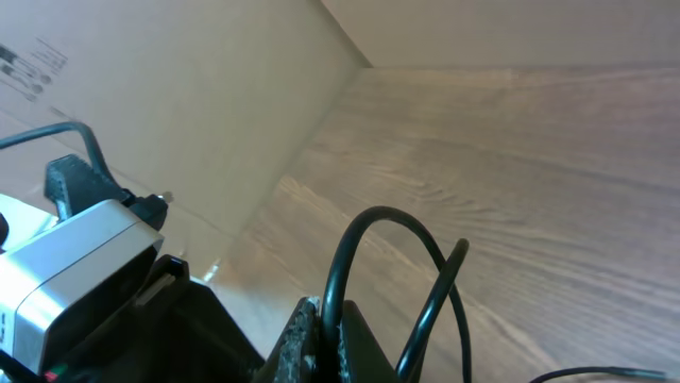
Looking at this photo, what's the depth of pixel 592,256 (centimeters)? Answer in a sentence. Pixel 592,256 is at a depth of 37.6 cm.
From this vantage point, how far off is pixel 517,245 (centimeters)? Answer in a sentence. In this image, the depth of pixel 517,245 is roughly 43.6 cm.
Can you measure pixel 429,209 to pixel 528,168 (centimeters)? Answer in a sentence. The 3D distance between pixel 429,209 and pixel 528,168 comes to 15.5 cm.
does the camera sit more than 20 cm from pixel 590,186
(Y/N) Y
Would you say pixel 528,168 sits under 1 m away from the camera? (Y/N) Y
